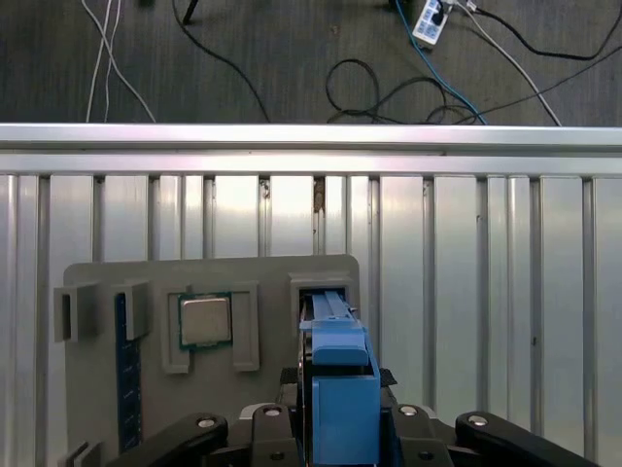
[INFO] the floor located at (389,77) observed depth: 113.5 centimetres
[INFO] the square silver chip located at (205,322) observed depth: 26.0 centimetres
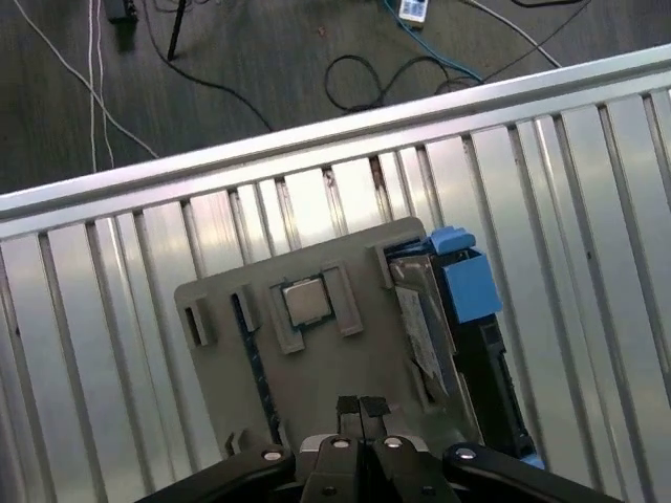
[INFO] the grey tray located at (215,377) observed depth: 32.9 centimetres
[INFO] the surface at (163,163) observed depth: 33.9 centimetres
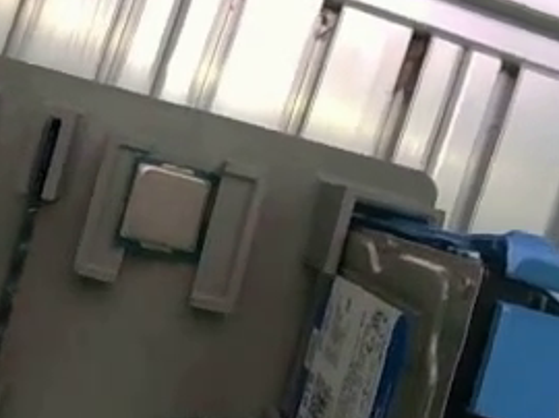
[INFO] the small square silver chip located at (166,207) observed depth: 32.2 centimetres
[INFO] the flat grey plastic fixture plate located at (102,367) observed depth: 33.0 centimetres
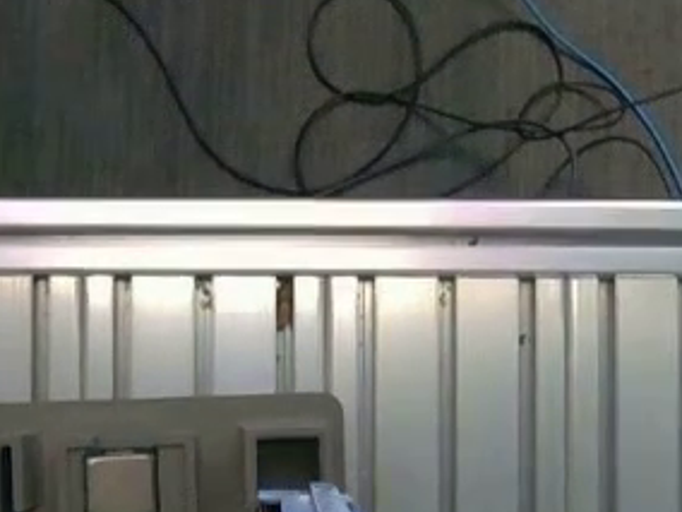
[INFO] the surface at (567,388) observed depth: 48.1 centimetres
[INFO] the surface at (152,145) observed depth: 132.3 centimetres
